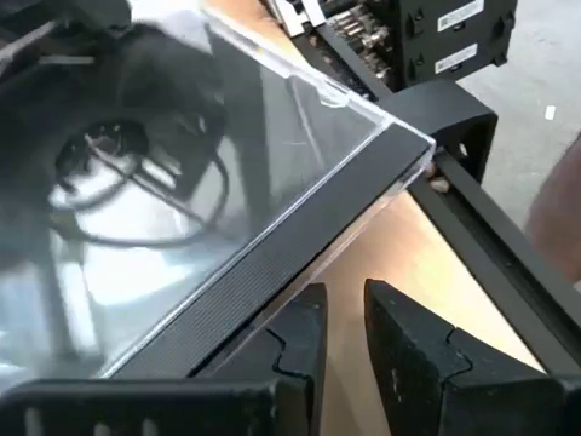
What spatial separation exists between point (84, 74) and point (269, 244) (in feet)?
0.403

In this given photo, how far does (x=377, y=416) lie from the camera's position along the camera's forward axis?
0.311 ft

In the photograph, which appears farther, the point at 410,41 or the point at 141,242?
the point at 410,41

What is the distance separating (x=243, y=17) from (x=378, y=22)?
16.8 cm

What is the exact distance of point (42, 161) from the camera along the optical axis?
0.507ft

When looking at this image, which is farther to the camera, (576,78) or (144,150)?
(576,78)

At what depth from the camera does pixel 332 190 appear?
11.5 cm

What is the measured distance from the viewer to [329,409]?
0.097 meters

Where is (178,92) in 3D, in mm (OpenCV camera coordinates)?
(-45, -50, 160)

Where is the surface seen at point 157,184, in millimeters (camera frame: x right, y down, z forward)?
(-46, -12, 139)

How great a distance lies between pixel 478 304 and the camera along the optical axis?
0.102 m

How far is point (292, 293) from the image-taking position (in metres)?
0.107

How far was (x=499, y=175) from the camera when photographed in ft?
3.410

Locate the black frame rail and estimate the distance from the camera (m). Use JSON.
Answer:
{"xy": [495, 230], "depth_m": 0.111}

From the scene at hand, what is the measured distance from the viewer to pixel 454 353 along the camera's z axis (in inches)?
2.51

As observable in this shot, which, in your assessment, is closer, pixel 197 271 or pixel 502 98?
pixel 197 271

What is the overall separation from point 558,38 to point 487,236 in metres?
1.537

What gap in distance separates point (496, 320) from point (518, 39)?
1547mm
